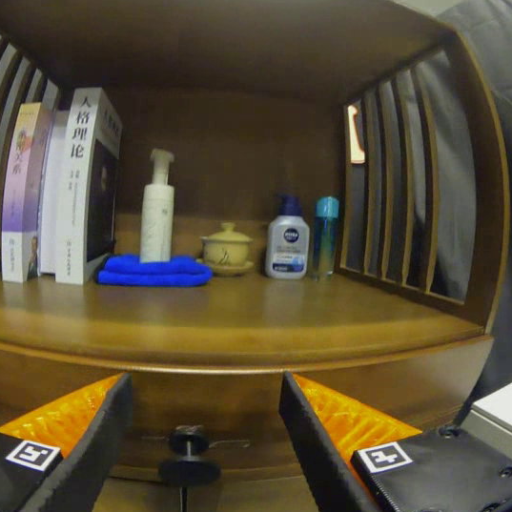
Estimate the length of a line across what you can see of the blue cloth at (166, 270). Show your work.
Physical span ~ 12.7 cm
Edges: (102, 269), (211, 271)
Apparent span = sqrt((211 - 102)**2 + (271 - 269)**2) = 109 px
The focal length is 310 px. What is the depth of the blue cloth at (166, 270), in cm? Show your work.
Depth = focal length * physical span / apparent span = 310 * 12.7 / 109 = 36.1 cm
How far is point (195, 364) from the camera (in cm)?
17.4
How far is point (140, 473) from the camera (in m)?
0.161
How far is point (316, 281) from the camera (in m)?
0.431
